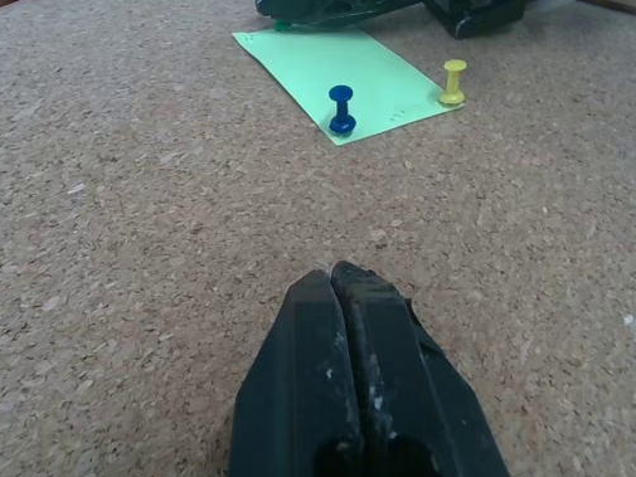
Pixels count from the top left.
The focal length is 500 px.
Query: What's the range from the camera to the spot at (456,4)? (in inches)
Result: 7.5 inches.
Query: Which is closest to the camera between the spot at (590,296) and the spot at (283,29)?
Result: The spot at (590,296) is closer to the camera.
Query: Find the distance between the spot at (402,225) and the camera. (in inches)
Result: The depth is 4.9 inches.
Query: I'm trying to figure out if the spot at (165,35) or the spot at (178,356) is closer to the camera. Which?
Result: Pretty sure it's the spot at (178,356).
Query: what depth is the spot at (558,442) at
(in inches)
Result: I'd estimate 3.6 inches.
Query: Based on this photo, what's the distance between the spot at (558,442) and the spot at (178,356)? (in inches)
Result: That's roughly 2.8 inches.
